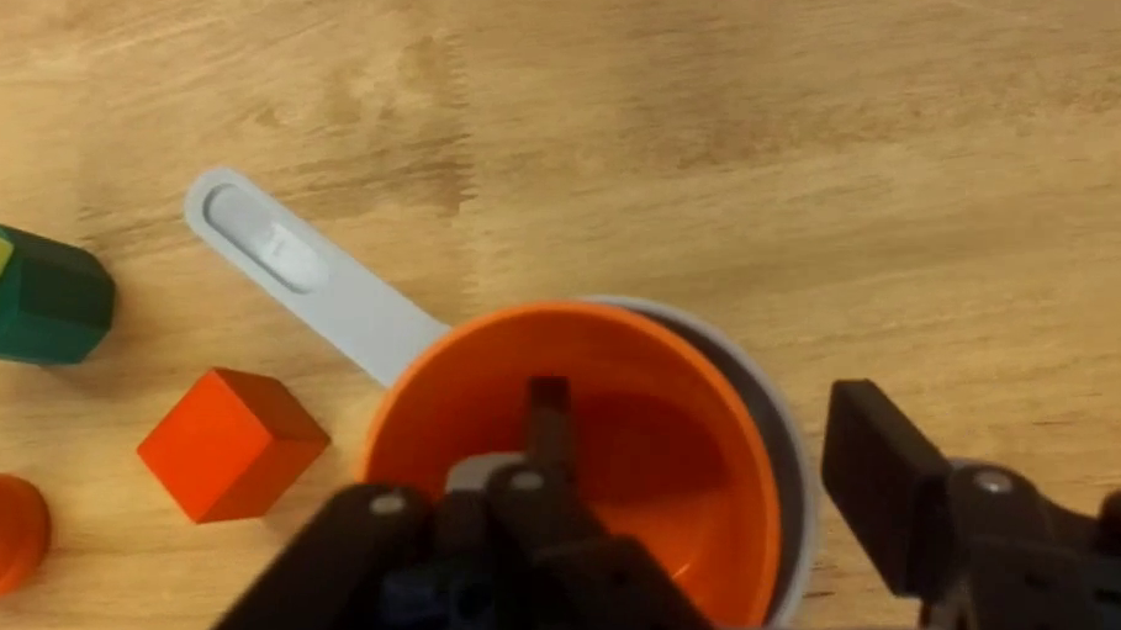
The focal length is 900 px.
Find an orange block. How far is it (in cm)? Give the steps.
Location: (232, 445)
Endpoints: (176, 501), (288, 389)
Span in the image = sqrt((288 - 176)**2 + (501 - 389)**2) = 158 px
Real span ~ 4.4 cm
Distance = focal length * real span / span in the image = 900 * 4.4 / 158 = 25.1 cm
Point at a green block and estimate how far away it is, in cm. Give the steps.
Location: (46, 316)
Endpoints: (31, 363), (54, 240)
Span in the image = sqrt((54 - 31)**2 + (363 - 240)**2) = 125 px
Real span ~ 3.7 cm
Distance = focal length * real span / span in the image = 900 * 3.7 / 125 = 26.6 cm
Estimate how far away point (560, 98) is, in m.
0.266
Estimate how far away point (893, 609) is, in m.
0.225
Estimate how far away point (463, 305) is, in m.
0.263
